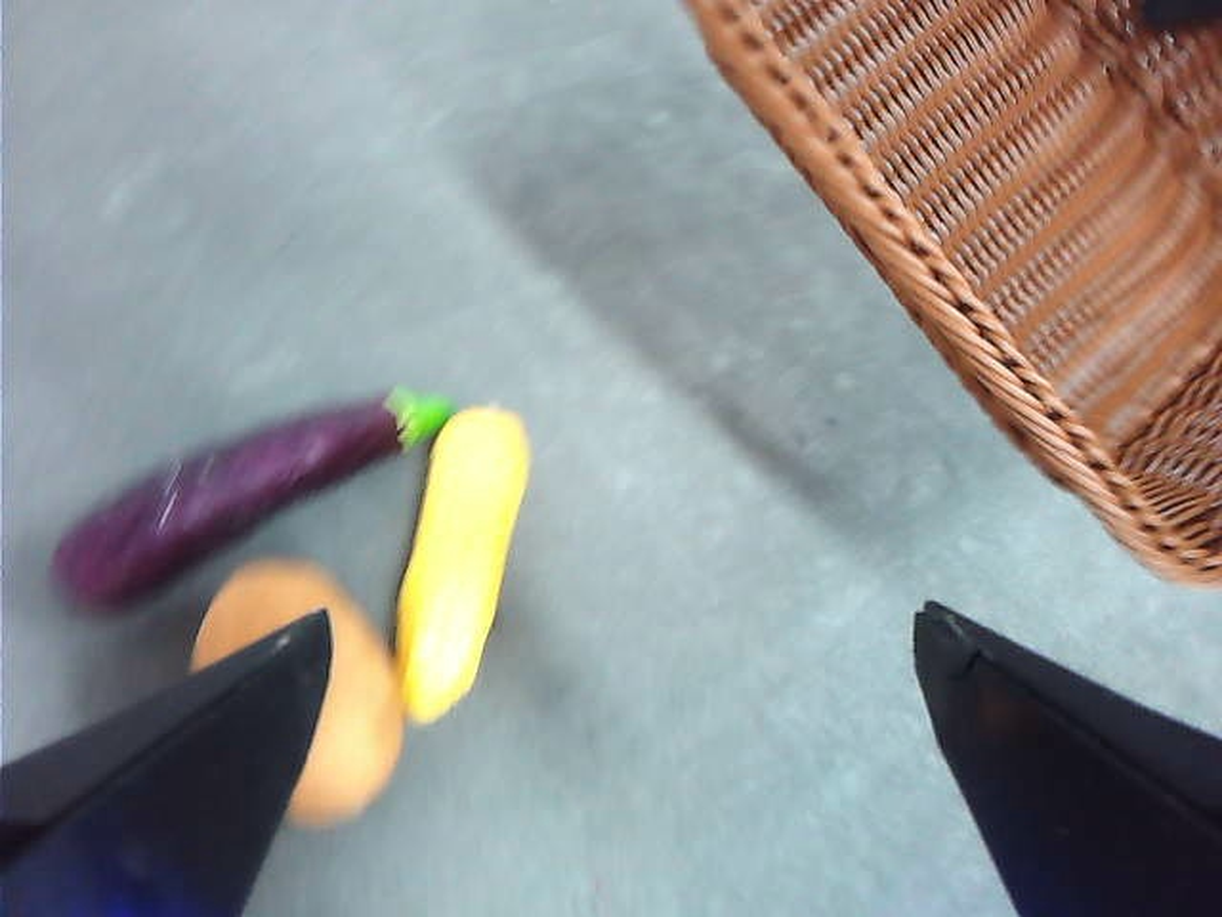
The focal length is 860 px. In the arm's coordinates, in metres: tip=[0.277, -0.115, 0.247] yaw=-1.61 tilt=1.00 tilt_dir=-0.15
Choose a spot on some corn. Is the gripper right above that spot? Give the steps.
Corn: at (461, 554)
Spot straight below the gripper: (518, 908)
Gap right in the picture: about -0.035 m
Gap up in the picture: about 0.121 m
Picture right, in the arm's axes = (cos(yaw), sin(yaw)) = (cos(-1.61), sin(-1.61)) = (-0.039, -0.999)
Picture up, in the arm's axes = (-sin(yaw), cos(yaw)) = (0.999, -0.039)
Move = gap right * picture right + gap up * picture up = -0.035 * (-0.039, -0.999) + 0.121 * (0.999, -0.039) = (0.122, 0.030) m
New position = tip + move = (0.277, -0.115) + (0.122, 0.030) = (0.399, -0.085) m
Length of the move = sqrt(0.122^2 + 0.030^2) = 0.126 m
Lined up (within 0.02 m)? 0.126 >= 0.02, so no
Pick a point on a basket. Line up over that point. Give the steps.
Basket: at (1032, 230)
Spot straight below the gripper: (518, 908)
Gap right in the picture: about 0.185 m
Gap up in the picture: about 0.234 m
Picture right, in the arm's axes = (cos(yaw), sin(yaw)) = (cos(-1.61), sin(-1.61)) = (-0.039, -0.999)
Picture up, in the arm's axes = (-sin(yaw), cos(yaw)) = (0.999, -0.039)
Move = gap right * picture right + gap up * picture up = 0.185 * (-0.039, -0.999) + 0.234 * (0.999, -0.039) = (0.227, -0.194) m
New position = tip + move = (0.277, -0.115) + (0.227, -0.194) = (0.504, -0.309) m
Length of the move = sqrt(0.227^2 + (-0.194)^2) = 0.299 m
Lined up already (within 0.02 m)? 0.299 >= 0.02, so no
